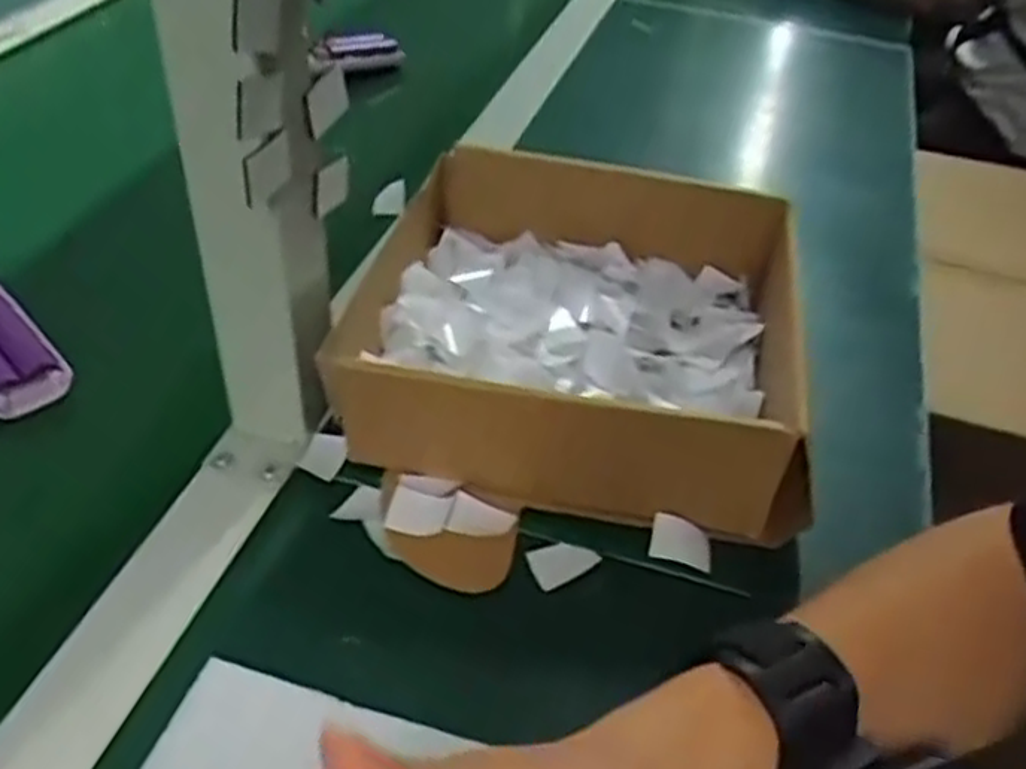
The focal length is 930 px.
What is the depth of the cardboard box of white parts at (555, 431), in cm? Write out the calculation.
Opposite edges: (315, 357), (805, 357)
Real size ~ 26.0 cm
Size in the image = 805 - 315 = 490 px
Distance = focal length * real size / size in the image = 930 * 26.0 / 490 = 49.3 cm
